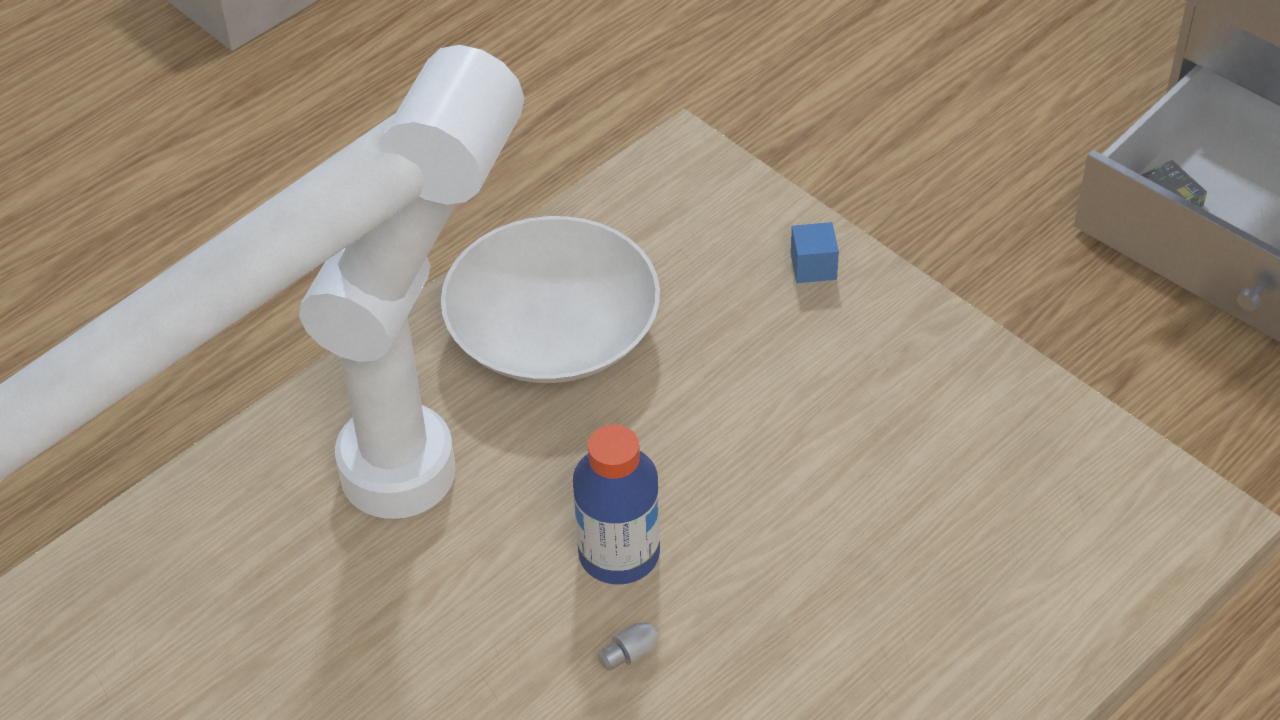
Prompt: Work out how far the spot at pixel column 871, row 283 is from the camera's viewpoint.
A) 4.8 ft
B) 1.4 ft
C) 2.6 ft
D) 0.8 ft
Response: A) 4.8 ft

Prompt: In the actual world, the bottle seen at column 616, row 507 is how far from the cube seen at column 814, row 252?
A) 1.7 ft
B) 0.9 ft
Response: B) 0.9 ft

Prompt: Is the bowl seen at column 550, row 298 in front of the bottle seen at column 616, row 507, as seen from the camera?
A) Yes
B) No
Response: B) No

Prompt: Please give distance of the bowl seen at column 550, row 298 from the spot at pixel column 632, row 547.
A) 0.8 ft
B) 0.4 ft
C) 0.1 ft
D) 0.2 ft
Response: A) 0.8 ft

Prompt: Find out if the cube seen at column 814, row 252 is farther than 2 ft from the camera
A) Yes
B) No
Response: A) Yes

